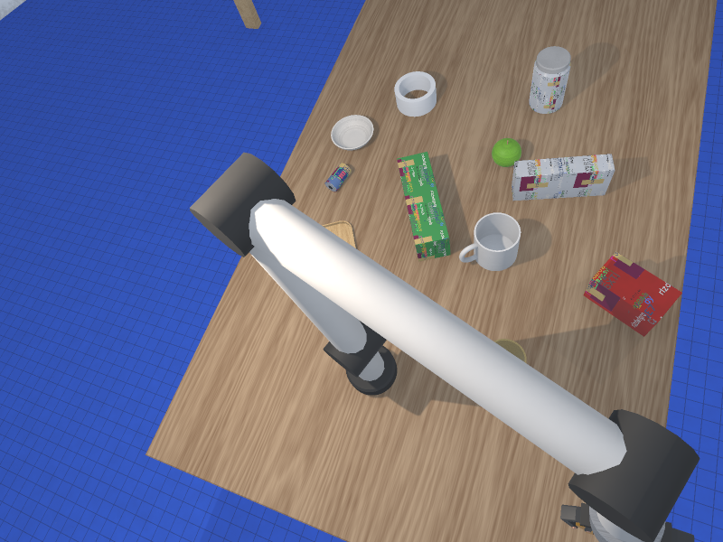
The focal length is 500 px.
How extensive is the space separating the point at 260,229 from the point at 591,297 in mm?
699

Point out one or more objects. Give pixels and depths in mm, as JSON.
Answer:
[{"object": "bowl", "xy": [352, 132], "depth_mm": 1229}, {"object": "jar", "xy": [549, 79], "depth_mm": 1052}, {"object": "battery", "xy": [338, 177], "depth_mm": 1144}]

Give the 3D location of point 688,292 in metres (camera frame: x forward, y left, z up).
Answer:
(1.566, -1.019, -0.066)

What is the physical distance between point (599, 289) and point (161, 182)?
188.9 centimetres

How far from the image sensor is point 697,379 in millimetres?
1454

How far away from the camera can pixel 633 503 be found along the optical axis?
0.385 meters

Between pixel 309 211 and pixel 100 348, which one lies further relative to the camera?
pixel 100 348

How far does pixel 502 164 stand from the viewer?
1.079m

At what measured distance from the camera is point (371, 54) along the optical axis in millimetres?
1339

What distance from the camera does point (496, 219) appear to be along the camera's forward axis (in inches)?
38.79

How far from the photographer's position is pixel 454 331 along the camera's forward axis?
0.438m

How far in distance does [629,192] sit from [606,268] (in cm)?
23.6

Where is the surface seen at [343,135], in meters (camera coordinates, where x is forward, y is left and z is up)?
(1.229, 0.043, 0.333)

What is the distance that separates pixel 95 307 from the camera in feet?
6.479

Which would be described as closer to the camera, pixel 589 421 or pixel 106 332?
pixel 589 421

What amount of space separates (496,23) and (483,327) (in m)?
0.830

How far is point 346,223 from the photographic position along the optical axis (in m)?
1.115

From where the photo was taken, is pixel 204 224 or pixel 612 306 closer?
pixel 204 224
